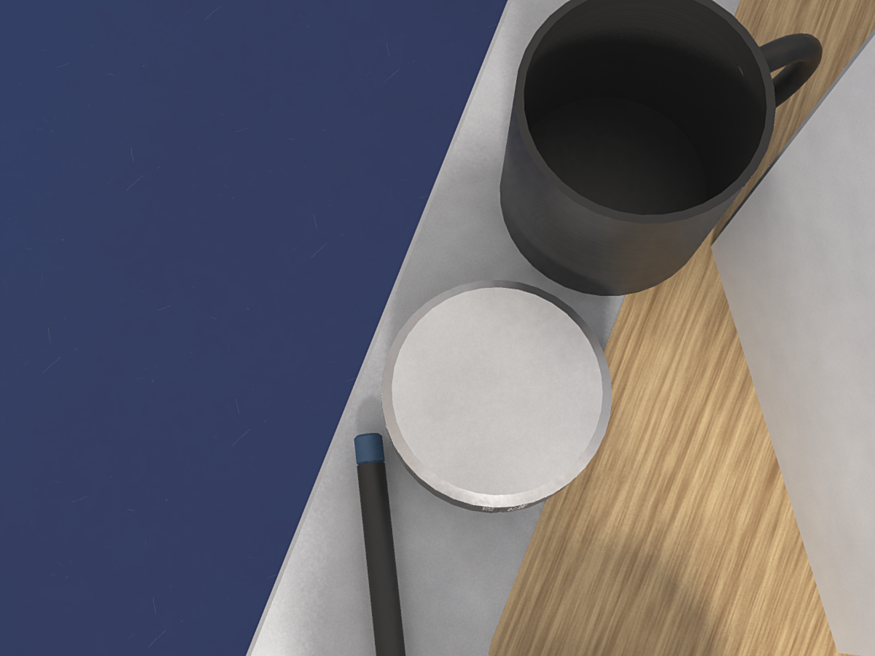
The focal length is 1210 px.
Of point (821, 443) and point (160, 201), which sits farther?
point (160, 201)

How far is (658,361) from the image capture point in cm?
48.0

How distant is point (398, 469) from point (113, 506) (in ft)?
3.253

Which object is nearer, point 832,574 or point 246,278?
point 832,574

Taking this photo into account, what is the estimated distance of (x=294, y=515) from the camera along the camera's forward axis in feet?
4.534

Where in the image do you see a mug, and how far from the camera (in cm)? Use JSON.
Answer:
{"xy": [637, 135], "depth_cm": 49.7}

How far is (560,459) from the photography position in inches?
17.16

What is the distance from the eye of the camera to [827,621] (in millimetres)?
458

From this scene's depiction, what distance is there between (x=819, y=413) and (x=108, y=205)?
119.0 centimetres

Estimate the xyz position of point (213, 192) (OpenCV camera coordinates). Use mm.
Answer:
(-272, -165, 1468)

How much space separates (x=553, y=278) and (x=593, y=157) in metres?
0.054

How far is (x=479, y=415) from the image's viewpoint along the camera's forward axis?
0.439 m

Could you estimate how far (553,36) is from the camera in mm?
420

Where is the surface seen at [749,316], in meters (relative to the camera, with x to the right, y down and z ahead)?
(0.119, -0.004, 0.462)

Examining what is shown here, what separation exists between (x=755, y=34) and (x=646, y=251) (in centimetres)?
14.4

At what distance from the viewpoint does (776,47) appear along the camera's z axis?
0.420m

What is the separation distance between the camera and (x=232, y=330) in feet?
4.692

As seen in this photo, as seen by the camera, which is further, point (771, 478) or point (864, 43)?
point (771, 478)
